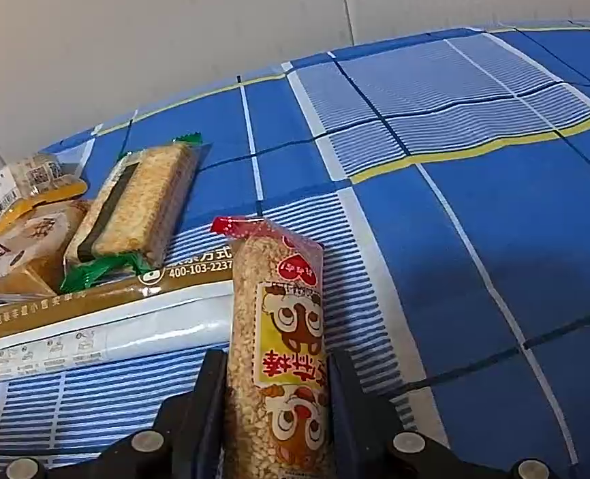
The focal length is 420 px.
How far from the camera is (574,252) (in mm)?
143

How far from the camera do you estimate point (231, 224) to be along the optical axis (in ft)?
0.483

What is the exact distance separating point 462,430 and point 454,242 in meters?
0.078

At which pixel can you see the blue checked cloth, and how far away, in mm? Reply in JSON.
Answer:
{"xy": [516, 212], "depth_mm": 165}

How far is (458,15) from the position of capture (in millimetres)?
373

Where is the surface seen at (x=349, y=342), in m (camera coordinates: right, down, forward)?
(0.019, 0.035, 0.140)

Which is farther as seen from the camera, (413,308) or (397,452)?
(413,308)

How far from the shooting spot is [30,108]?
13.78 inches

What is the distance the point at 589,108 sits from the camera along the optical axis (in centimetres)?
21.1

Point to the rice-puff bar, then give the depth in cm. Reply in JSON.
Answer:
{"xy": [281, 388], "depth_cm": 10.2}

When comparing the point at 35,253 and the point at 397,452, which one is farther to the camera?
the point at 35,253

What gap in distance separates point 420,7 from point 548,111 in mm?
214

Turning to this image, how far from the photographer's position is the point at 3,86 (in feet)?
1.069

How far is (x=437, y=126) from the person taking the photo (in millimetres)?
223

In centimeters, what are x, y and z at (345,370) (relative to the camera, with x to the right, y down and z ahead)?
(1.4, 3.5, 10.9)

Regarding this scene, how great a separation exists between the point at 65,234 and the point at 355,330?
15.4cm

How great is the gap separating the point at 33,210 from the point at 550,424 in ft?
0.922

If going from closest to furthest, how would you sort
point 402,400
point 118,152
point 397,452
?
point 397,452 < point 402,400 < point 118,152

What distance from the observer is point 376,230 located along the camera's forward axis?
176mm
